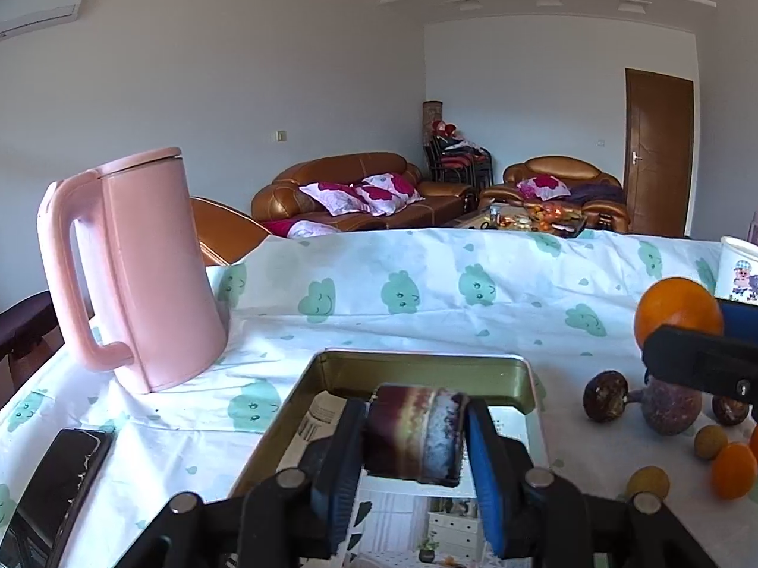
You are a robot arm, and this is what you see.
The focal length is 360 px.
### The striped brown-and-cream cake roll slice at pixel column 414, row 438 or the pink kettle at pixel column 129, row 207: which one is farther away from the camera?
the pink kettle

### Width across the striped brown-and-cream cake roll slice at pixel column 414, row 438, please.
1.2 inches

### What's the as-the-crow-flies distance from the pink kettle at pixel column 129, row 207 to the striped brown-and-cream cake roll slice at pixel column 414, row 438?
11.5 inches

